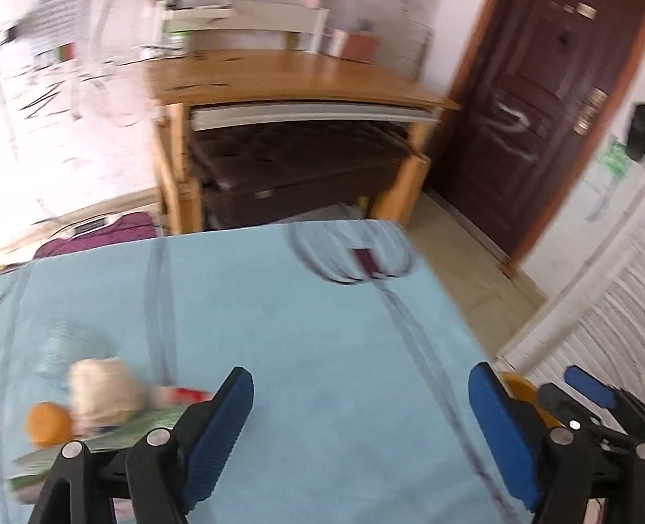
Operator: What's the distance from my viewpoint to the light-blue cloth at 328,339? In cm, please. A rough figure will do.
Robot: 27 centimetres
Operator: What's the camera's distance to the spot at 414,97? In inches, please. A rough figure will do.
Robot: 44 inches
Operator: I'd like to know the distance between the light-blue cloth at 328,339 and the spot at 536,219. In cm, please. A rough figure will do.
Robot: 167 centimetres
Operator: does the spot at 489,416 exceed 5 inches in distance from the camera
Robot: No
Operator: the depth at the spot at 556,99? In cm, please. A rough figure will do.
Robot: 118 centimetres
